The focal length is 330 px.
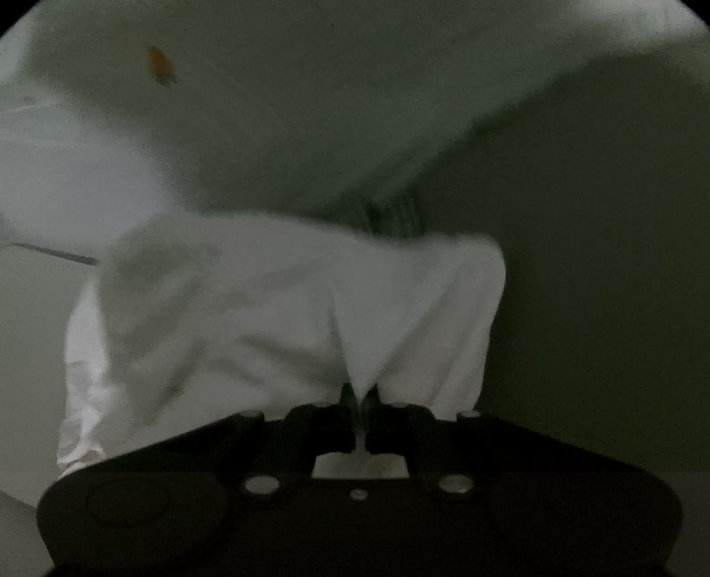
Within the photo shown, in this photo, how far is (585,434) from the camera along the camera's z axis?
0.133 m

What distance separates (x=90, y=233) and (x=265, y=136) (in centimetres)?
39.9

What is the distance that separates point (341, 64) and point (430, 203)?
18.5 centimetres

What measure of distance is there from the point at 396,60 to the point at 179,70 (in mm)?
249

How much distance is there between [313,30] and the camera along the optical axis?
9.55 inches

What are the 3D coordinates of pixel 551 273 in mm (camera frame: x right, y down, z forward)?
(118, -22, 181)

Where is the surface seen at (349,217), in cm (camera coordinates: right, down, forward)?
(-1.5, -10.8, 38.3)

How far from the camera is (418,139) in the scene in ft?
1.195

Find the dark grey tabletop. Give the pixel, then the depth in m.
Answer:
(599,266), 0.153 m

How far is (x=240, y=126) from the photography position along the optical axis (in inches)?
13.86

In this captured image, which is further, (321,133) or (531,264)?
(321,133)

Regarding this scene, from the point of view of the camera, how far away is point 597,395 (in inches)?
5.32

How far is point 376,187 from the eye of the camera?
39.9cm

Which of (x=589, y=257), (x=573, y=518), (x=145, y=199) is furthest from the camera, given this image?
(x=145, y=199)

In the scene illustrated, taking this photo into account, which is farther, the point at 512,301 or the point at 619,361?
the point at 512,301

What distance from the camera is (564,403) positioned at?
0.149 m

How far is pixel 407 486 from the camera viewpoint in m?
0.056

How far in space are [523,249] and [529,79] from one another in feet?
0.625
